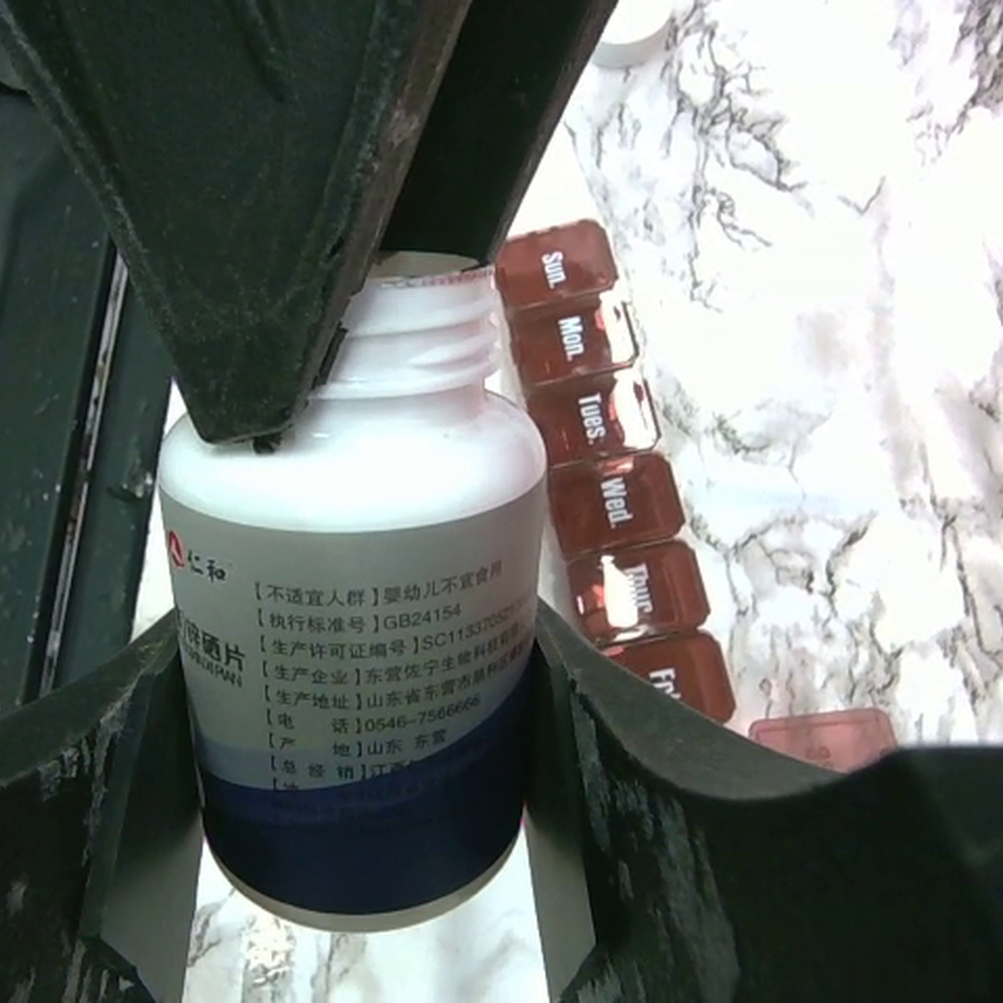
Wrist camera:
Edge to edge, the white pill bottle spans 0.045 m.
